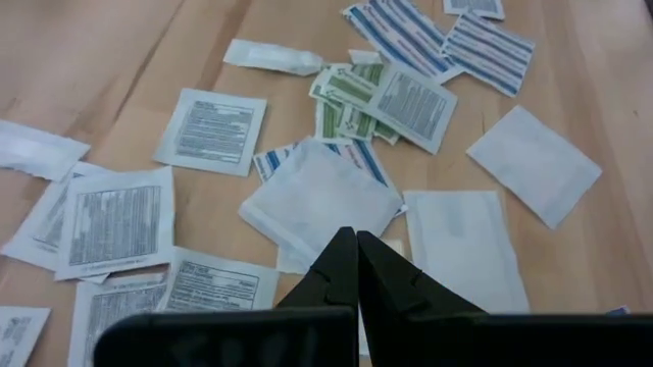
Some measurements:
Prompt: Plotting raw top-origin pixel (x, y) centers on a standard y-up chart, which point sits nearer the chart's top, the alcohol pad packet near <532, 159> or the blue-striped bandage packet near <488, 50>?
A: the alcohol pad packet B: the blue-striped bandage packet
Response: A

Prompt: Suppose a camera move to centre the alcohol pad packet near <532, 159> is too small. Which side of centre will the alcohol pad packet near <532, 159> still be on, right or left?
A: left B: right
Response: B

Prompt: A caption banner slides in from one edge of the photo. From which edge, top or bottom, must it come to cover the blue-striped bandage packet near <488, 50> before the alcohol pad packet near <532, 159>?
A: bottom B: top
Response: B

